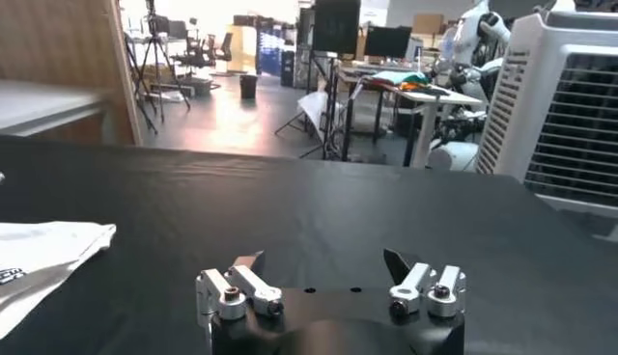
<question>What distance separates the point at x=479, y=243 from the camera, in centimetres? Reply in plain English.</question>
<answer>It's 42.7 cm away.</answer>
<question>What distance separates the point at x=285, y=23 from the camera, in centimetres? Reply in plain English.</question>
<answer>It's 586.9 cm away.</answer>
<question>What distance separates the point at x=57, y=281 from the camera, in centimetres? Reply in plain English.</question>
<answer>It's 31.5 cm away.</answer>
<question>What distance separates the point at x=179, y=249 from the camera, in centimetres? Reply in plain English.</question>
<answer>It's 37.5 cm away.</answer>
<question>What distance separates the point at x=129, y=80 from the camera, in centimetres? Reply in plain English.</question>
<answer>It's 109.2 cm away.</answer>
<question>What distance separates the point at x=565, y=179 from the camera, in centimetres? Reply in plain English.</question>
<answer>It's 102.9 cm away.</answer>
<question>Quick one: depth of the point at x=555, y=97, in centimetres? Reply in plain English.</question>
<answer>I'd say 96.1 cm.</answer>
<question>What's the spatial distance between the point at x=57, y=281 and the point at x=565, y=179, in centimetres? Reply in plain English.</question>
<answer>130.4 cm or so.</answer>
